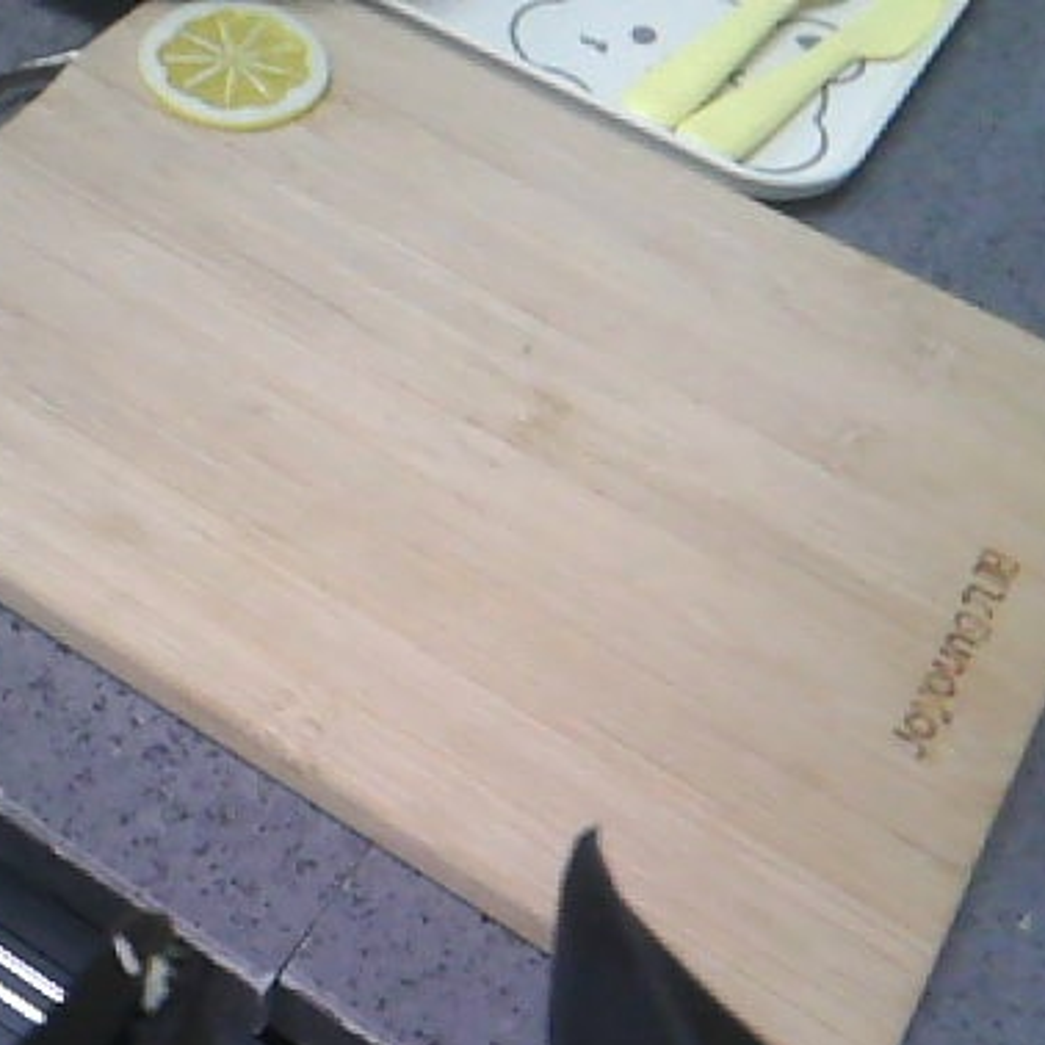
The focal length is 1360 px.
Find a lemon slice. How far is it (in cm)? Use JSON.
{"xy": [225, 62], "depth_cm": 41.8}
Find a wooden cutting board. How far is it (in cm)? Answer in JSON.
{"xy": [537, 496], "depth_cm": 34.8}
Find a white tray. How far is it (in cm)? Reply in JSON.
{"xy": [587, 48], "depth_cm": 46.8}
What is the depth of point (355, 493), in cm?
34.3
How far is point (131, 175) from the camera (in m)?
0.393
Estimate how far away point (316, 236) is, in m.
0.388
